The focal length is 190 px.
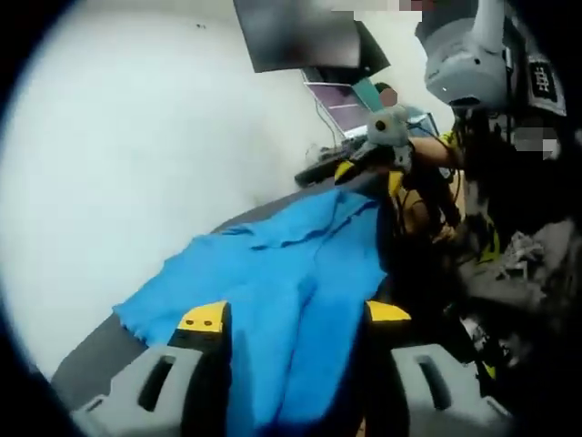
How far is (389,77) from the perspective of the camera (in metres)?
1.64

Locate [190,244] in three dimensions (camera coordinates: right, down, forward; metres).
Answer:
(-0.369, 0.091, 0.604)

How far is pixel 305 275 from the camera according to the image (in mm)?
183

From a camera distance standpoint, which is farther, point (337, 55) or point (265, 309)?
point (337, 55)

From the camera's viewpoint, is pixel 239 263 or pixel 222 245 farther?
pixel 222 245

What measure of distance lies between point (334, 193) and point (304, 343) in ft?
0.89

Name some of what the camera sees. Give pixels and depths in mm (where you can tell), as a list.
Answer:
- lit screen (341, 102): 621 mm
- dark grey table (95, 360)
- white wall (136, 137)
- dark monitor (300, 32)
- blue cloth (273, 264): 244 mm

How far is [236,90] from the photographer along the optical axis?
1.07m

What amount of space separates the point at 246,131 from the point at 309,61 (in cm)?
68.3

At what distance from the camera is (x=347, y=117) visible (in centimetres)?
60.2

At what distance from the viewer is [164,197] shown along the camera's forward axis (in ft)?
2.04

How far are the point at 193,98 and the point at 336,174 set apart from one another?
3.106 feet

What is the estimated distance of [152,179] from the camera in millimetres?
586

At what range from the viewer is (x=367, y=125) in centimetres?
32.4

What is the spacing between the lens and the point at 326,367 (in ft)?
0.28

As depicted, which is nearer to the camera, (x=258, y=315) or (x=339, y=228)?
(x=258, y=315)

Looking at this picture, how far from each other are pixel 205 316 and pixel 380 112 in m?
0.39

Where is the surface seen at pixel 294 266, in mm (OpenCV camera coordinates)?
(-1, 55, 217)
